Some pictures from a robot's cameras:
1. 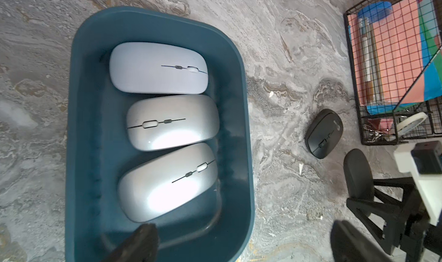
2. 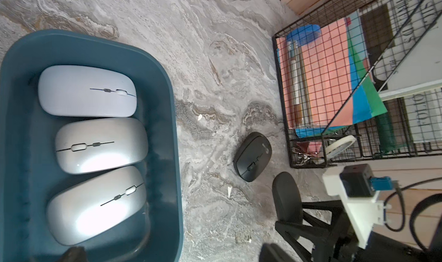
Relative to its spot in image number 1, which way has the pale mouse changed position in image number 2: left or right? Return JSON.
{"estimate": "left"}
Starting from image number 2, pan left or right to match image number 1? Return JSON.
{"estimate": "left"}
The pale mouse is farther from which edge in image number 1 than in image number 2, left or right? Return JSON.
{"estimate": "left"}
